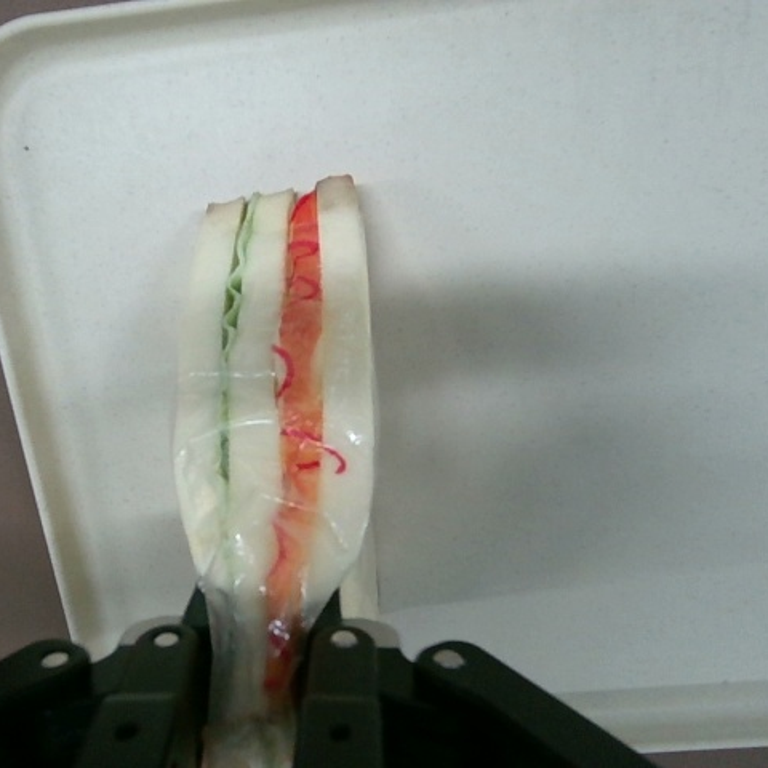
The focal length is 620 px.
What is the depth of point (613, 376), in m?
0.203
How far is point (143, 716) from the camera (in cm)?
9.0
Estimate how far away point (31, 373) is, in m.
0.207
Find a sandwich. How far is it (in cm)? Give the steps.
Position in the image: (277, 464)
Edge pixels: (173, 472), (373, 472)
Span in pixels = 373 - 173 = 200 px
True span: about 4.7 cm
Depth = focal length * true span / span in pixels = 620 * 4.7 / 200 = 14.6 cm
